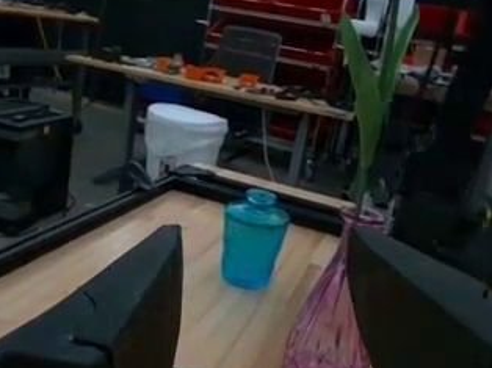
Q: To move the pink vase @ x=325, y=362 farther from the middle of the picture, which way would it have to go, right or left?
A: right
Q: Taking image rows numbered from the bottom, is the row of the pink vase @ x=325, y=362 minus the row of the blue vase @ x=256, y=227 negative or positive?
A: negative
